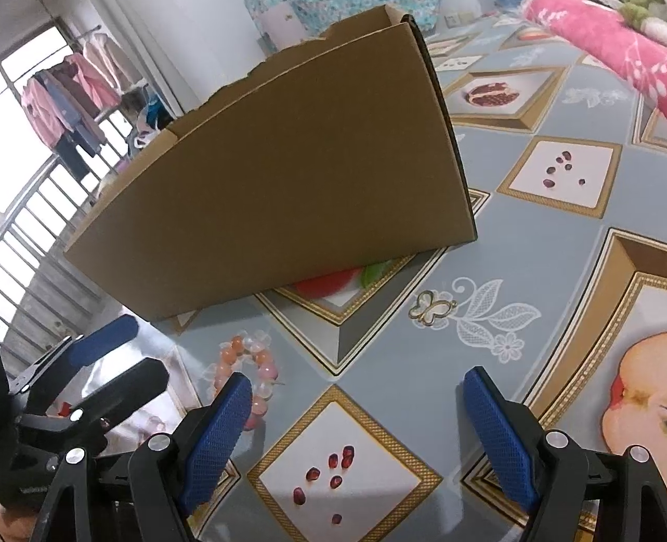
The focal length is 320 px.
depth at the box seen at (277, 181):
5 inches.
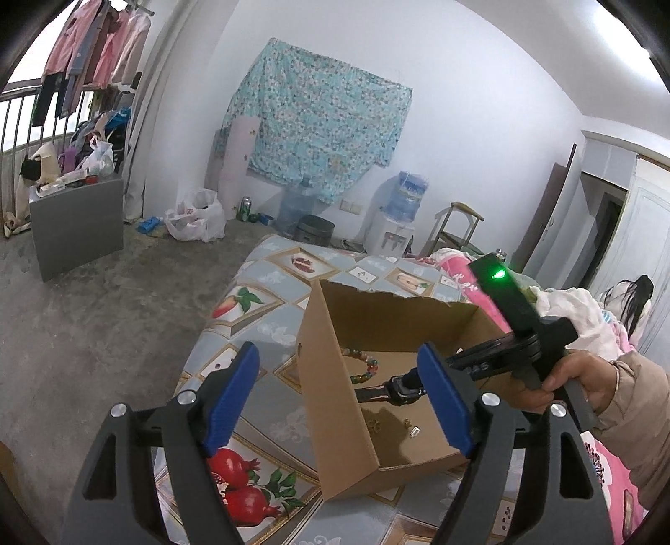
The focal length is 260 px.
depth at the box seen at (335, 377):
7 inches.
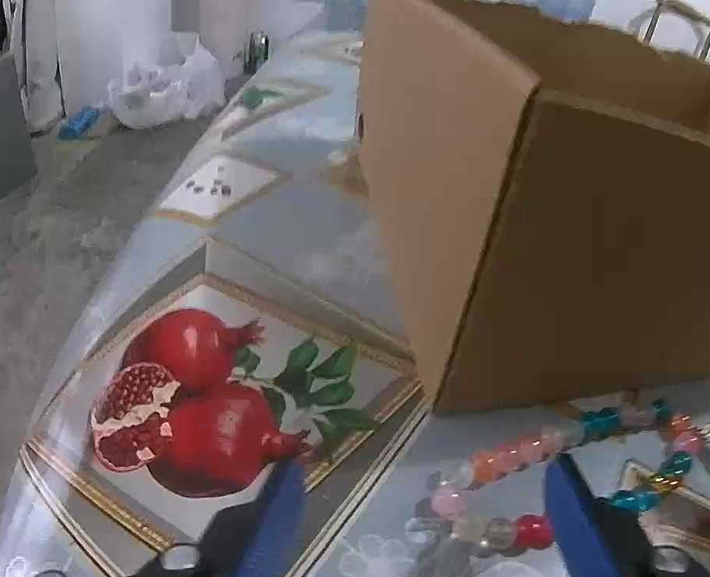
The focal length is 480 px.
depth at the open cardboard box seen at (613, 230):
4 inches.
